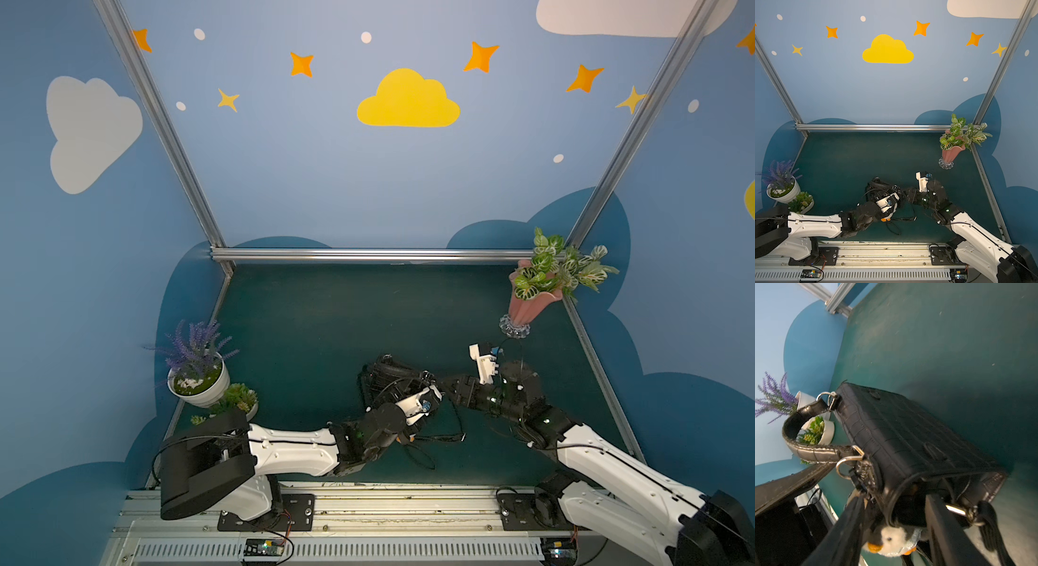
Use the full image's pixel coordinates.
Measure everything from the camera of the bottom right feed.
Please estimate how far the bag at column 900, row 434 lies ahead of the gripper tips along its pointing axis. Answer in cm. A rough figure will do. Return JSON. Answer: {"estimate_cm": 6}
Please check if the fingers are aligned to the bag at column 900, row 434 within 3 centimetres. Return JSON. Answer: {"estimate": true}
